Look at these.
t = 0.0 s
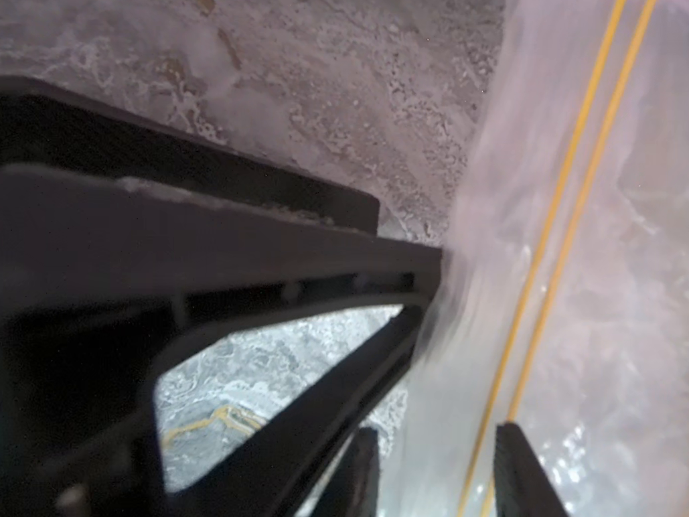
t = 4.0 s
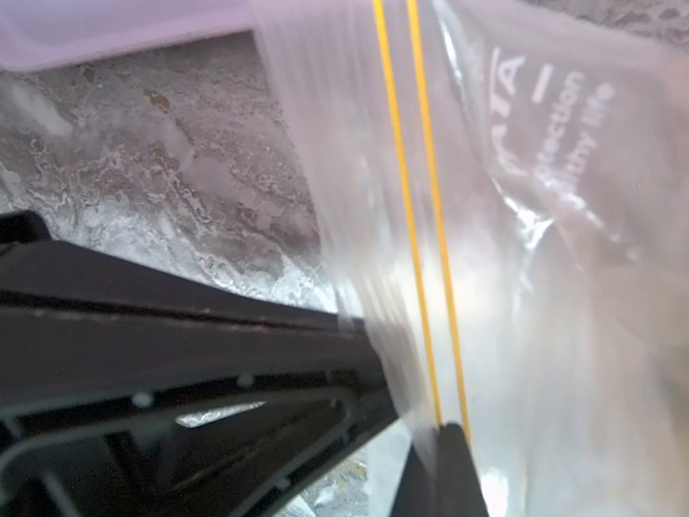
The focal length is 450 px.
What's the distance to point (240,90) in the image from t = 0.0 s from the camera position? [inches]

5.0

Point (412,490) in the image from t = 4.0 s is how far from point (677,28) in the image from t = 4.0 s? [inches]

4.4

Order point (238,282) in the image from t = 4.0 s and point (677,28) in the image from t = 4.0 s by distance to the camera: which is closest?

point (677,28) in the image from t = 4.0 s

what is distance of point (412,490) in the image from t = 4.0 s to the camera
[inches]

3.2

